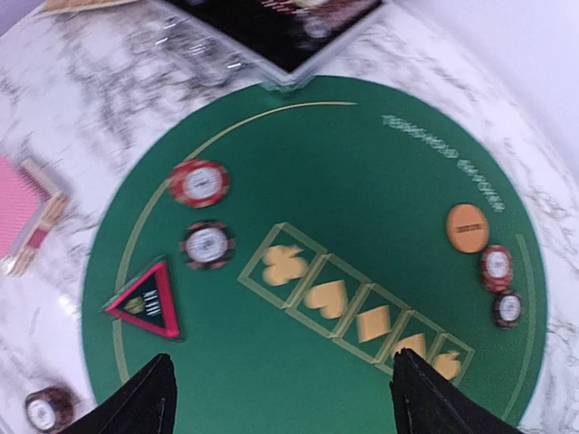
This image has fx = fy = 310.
**A vertical line starts at the photo's centre and slides sideways. To cross the chip seen at (197, 181) before reaching a side edge, which way should it slide, right or left?**
left

**Imagine wiping the image blank with a sideways stroke beginning at the right border. Does the triangular button seen at (143, 303) vanish ahead of the centre point?**
no

**In a top-to-bottom list of what's in the photo, would the chip seen at (197, 181) be placed ahead of the triangular button seen at (143, 303)?**
yes

**If a vertical line through the gripper splits the frame and I delete the piece holding the triangular button seen at (143, 303), is it the right or left piece that gets deleted?**
left

**In pixel coordinates with the origin at the top-left and y increasing downward, which has the smaller y value: the triangular button seen at (143, 303) or the chip seen at (197, 181)?**
the chip

